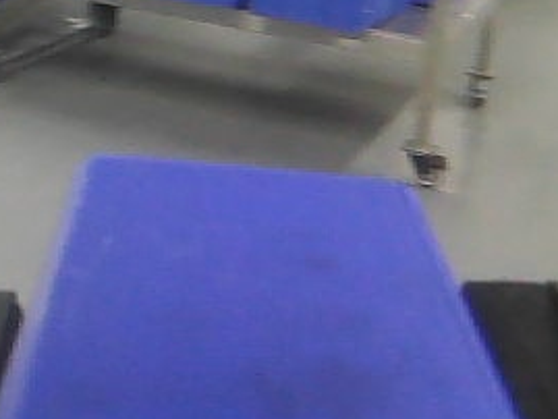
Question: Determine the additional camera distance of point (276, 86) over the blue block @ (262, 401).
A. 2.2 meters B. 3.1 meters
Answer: B. 3.1 meters

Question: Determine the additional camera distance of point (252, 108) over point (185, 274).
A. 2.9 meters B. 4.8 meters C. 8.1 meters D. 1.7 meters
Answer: A. 2.9 meters

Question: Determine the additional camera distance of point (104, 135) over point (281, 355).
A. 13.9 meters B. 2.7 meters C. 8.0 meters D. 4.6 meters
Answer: B. 2.7 meters

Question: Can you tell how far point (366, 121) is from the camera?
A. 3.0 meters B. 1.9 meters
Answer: A. 3.0 meters

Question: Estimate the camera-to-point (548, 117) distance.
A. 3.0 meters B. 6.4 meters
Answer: A. 3.0 meters

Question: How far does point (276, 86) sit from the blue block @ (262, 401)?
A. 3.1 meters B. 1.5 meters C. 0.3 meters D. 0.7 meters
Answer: A. 3.1 meters

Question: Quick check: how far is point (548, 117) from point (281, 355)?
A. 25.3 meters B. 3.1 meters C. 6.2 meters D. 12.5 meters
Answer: B. 3.1 meters

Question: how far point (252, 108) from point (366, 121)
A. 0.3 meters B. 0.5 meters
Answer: A. 0.3 meters

